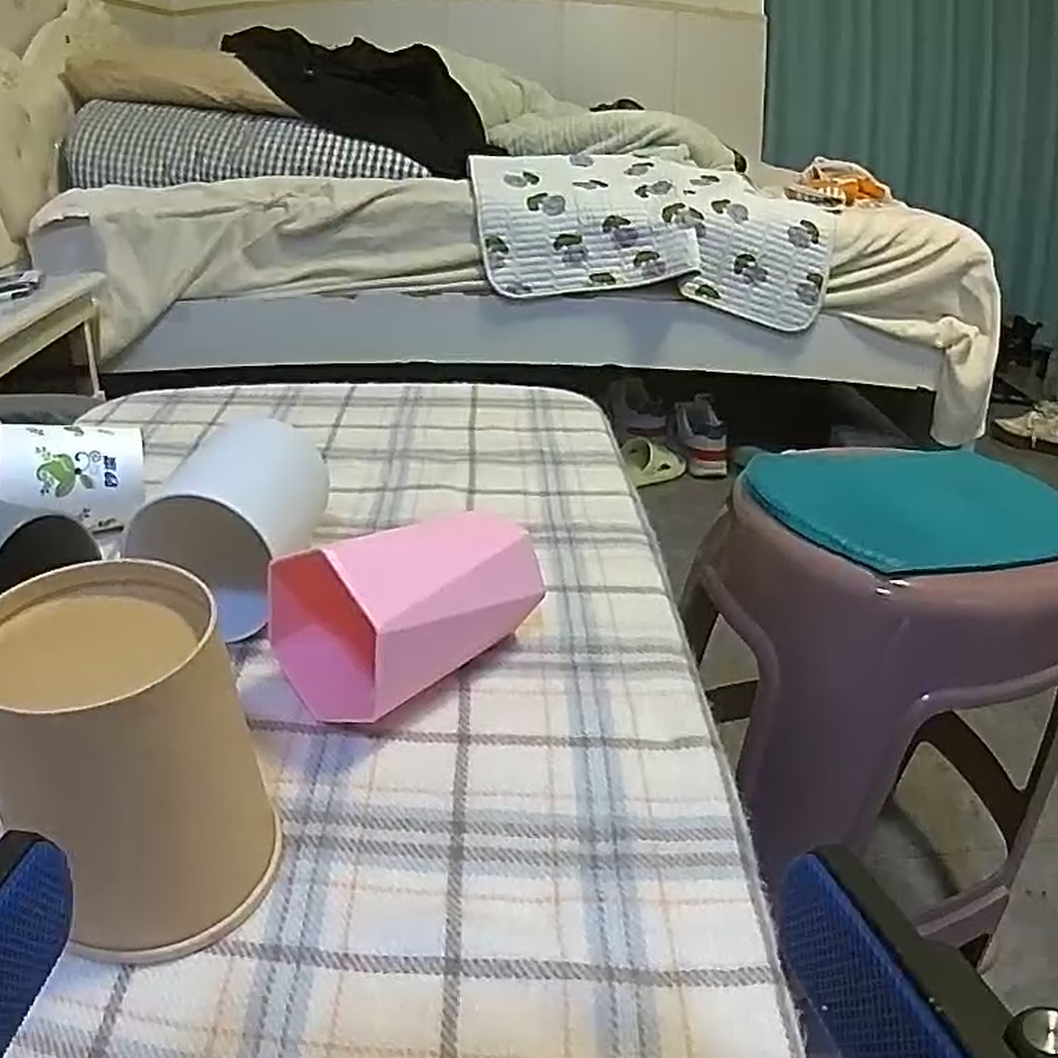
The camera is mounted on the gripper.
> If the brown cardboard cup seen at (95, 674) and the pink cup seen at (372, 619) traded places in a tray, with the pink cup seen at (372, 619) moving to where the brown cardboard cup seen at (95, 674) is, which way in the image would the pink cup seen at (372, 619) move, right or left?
Left
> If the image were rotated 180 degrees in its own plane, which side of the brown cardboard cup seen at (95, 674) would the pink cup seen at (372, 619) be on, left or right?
Left
